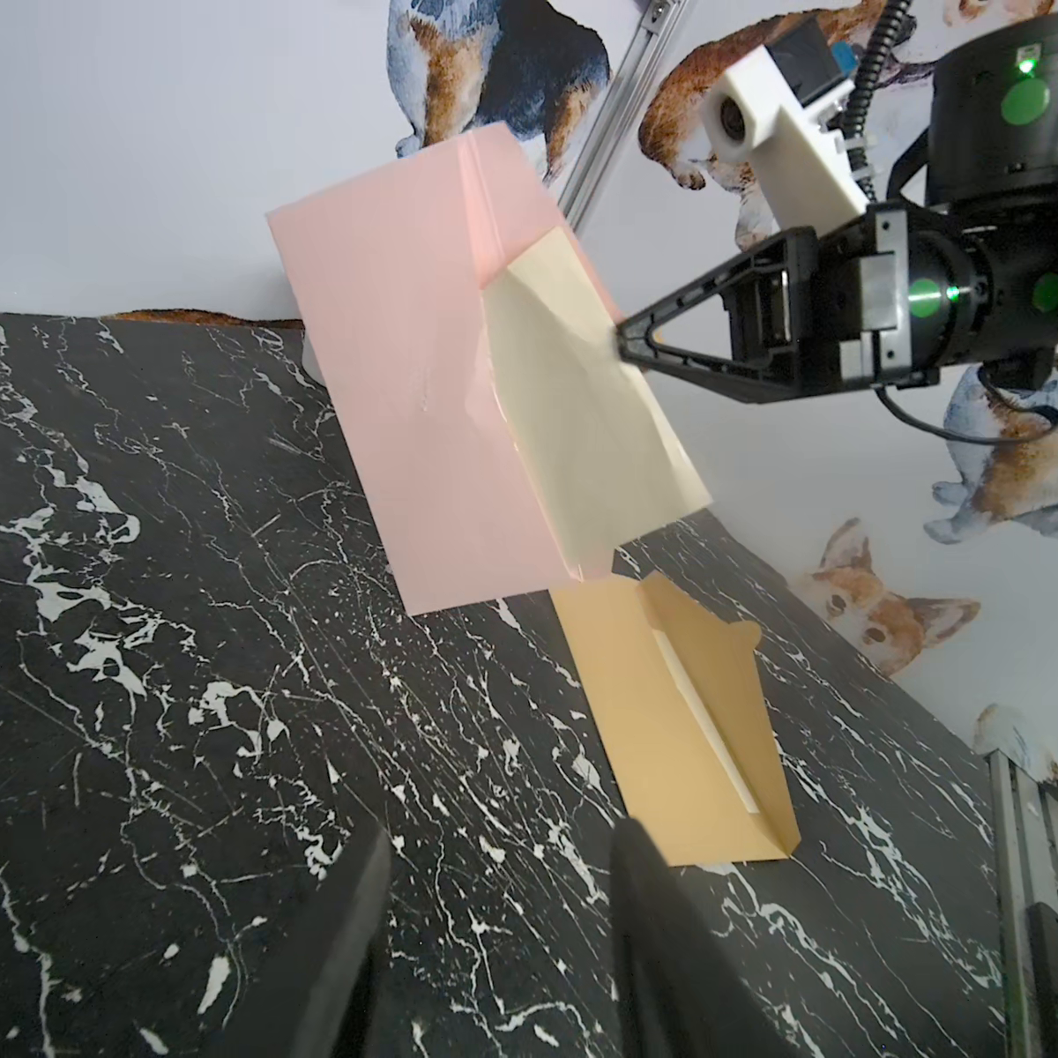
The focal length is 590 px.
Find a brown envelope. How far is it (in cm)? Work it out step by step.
Position in the image: (674, 725)
Edges: (643, 580), (743, 861)
Size in pixels = √((743 - 643)² + (861 - 580)²) = 298 px
True size ≈ 20.6 cm
Distance = focal length · true size / size in pixels = 590 · 20.6 / 298 = 40.8 cm
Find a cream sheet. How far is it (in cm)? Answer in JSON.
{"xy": [577, 404], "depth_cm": 25.8}
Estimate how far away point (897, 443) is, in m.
0.611
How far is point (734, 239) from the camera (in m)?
0.668
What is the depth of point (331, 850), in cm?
24.5
